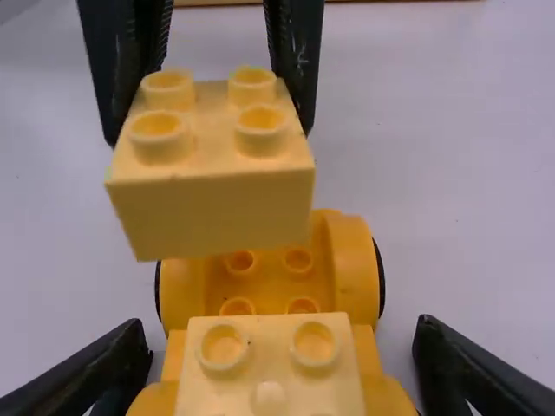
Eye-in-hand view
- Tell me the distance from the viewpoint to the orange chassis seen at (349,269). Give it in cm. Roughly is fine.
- 9cm or so.
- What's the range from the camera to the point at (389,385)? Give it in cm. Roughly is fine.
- Its depth is about 7cm.
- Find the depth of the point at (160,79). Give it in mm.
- Somewhere near 69mm.
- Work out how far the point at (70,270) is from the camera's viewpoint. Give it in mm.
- I'd say 124mm.
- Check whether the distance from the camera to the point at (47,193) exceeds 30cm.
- no
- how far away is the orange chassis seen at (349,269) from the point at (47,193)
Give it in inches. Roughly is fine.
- They're about 6in apart.
